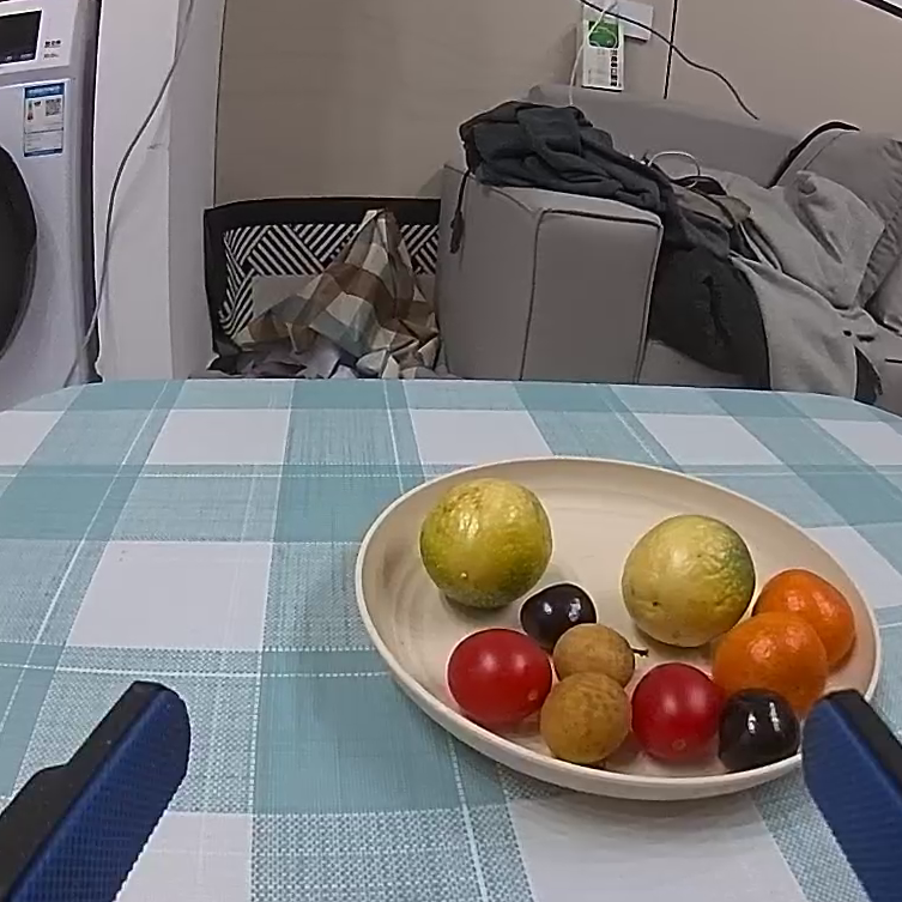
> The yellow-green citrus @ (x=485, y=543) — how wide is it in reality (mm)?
approximately 49 millimetres
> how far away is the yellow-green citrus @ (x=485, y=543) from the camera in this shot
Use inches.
approximately 10.0 inches
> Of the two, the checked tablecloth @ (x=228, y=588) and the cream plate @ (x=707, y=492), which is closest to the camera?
the checked tablecloth
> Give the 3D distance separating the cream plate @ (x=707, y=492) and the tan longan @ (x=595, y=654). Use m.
approximately 0.141 metres
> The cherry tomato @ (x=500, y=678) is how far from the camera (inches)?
approximately 8.4 inches
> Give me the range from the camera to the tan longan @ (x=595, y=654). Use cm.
approximately 22.7 centimetres
